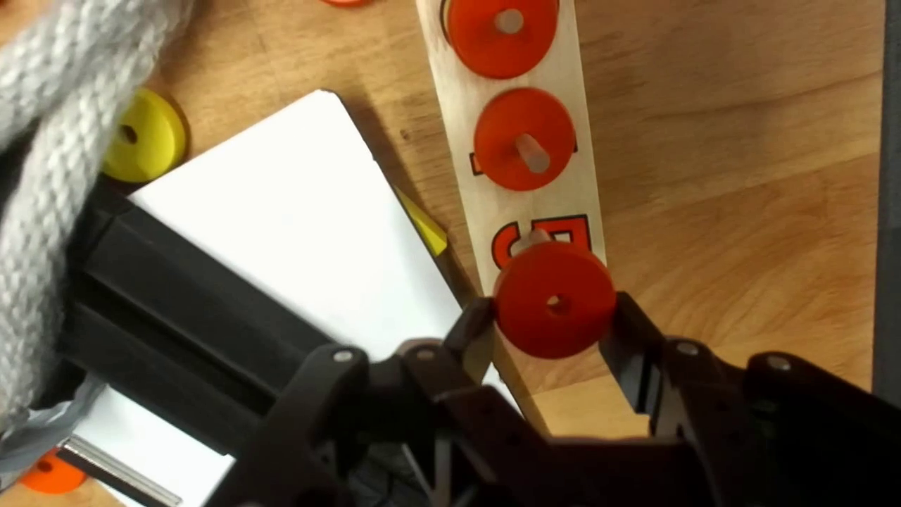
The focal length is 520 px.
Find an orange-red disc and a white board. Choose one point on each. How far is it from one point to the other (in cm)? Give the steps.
Orange-red disc: pixel (538, 331), depth ≈ 15.4 cm
White board: pixel (295, 226), depth ≈ 19.5 cm
Gap across the image ≈ 9.1 cm
Depth gap = 19.5 - 15.4 = 4.1 cm
Total distance = sqrt(gap across the image^2 + depth gap^2) = sqrt(9.1^2 + 4.1^2) = 10.0 cm
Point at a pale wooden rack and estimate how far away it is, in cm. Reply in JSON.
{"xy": [493, 200], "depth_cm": 20.5}
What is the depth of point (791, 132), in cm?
21.2
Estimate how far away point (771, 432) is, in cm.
11.6
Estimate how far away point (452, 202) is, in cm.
21.8
